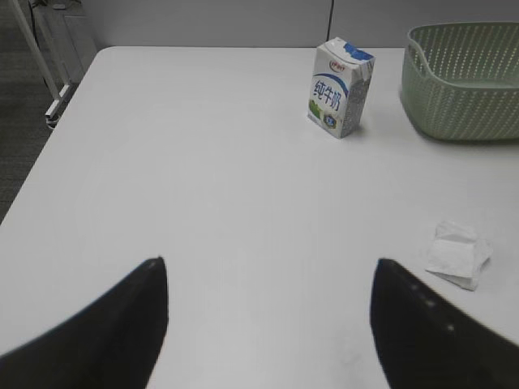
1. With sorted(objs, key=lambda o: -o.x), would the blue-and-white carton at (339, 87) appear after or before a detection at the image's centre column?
Before
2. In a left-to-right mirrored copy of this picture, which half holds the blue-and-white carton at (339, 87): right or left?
Left
